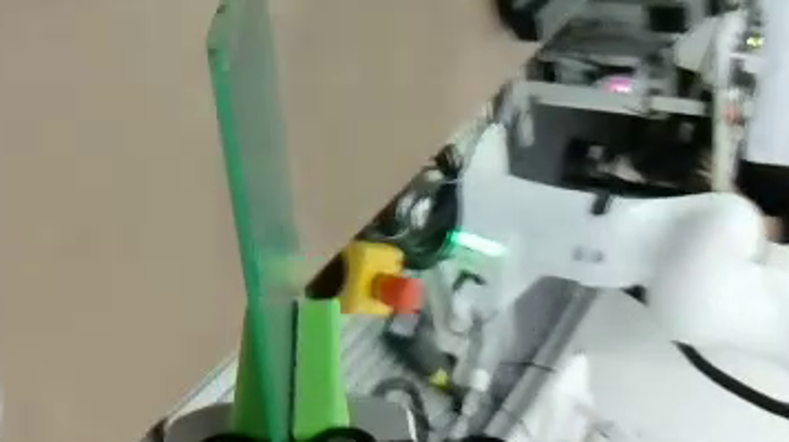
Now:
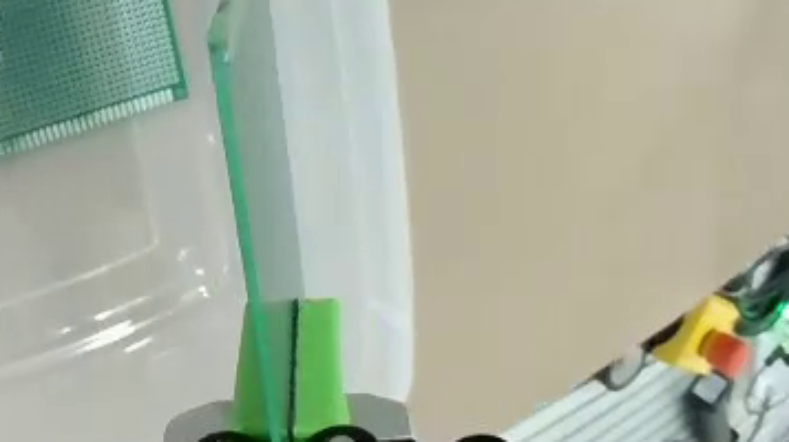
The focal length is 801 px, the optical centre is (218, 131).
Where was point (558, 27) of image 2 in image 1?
[97, 69]
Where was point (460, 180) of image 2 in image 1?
[40, 217]
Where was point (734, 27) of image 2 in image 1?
[287, 19]
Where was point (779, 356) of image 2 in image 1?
[466, 279]
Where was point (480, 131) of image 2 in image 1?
[46, 173]
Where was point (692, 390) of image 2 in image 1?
[389, 329]
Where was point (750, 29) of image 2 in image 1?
[306, 16]
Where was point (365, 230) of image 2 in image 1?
out of view
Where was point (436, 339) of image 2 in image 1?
[67, 353]
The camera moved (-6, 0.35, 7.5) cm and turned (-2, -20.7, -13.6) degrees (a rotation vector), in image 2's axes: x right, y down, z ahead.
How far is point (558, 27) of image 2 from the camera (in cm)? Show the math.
Same point in image 1: (97, 69)
Lens distortion: too large to triangulate
Estimated depth ≈ 36.0 cm
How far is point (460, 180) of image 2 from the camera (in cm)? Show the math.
Same point in image 1: (40, 217)
Lens distortion: too large to triangulate
Estimated depth ≈ 36.2 cm
